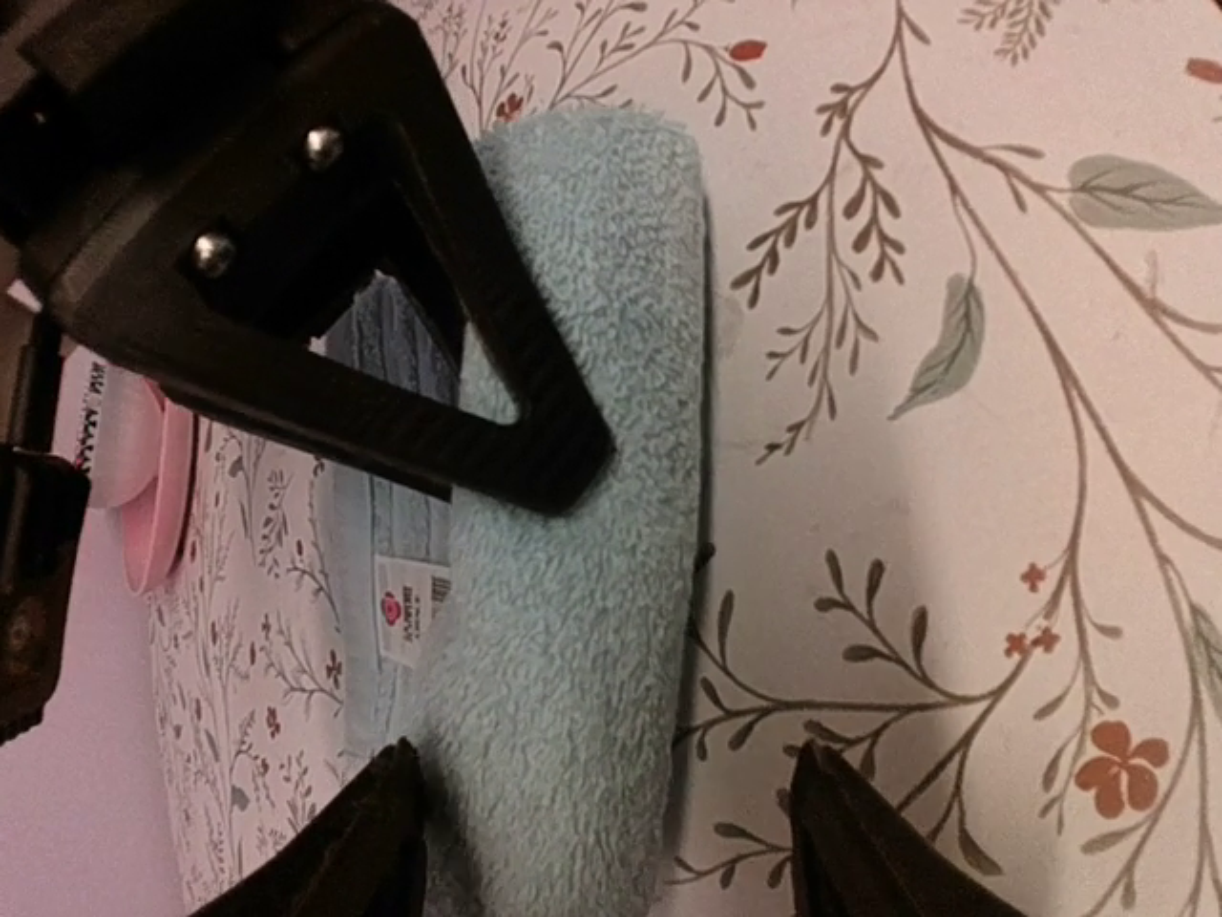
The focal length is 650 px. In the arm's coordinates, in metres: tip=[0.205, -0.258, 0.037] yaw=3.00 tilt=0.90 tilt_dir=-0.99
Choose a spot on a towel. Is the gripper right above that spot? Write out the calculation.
Towel: pixel (541, 705)
Spot straight below the gripper: (640, 767)
Offset right in the image ≈ -0.011 m
Offset up in the image ≈ 0.011 m
Image right, in the arm's axes = (cos(yaw), sin(yaw)) = (cos(3.00), sin(3.00)) = (-0.990, 0.141)
Image up, in the arm's axes = (-sin(yaw), cos(yaw)) = (-0.141, -0.990)
Move = offset right × image right + offset up × image up = -0.011 × (-0.990, 0.141) + 0.011 × (-0.141, -0.990) = (0.009, -0.012) m
Target = tip + move = (0.205, -0.258) + (0.009, -0.012) = (0.214, -0.270) m
Distance to move = √(0.009² + (-0.012)²) = 0.015 m
Lined up (within 0.02 m)? 0.015 < 0.02, so yes
